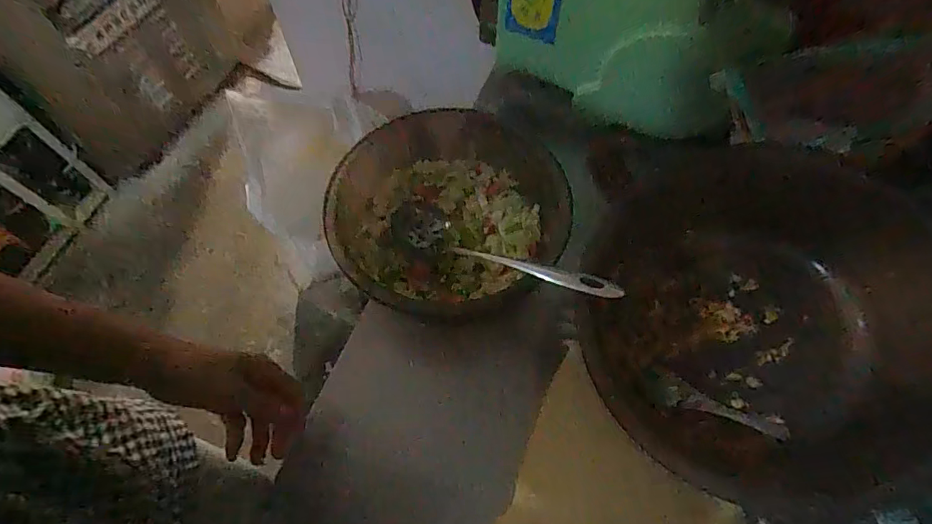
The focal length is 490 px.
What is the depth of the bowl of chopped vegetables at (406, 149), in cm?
57.2
